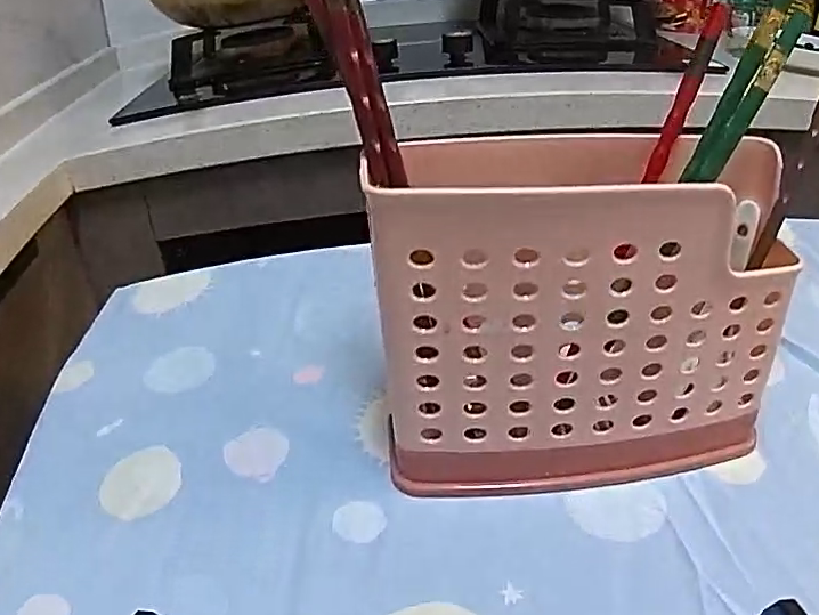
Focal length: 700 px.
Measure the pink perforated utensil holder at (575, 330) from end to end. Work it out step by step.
Real size ≈ 16.0 cm
Edges: (574, 134), (603, 484)
Size in pixels = √((603 - 574)² + (484 - 134)²) = 351 px
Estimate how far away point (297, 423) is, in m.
0.362
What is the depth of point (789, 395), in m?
0.370
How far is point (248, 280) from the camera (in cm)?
47.0
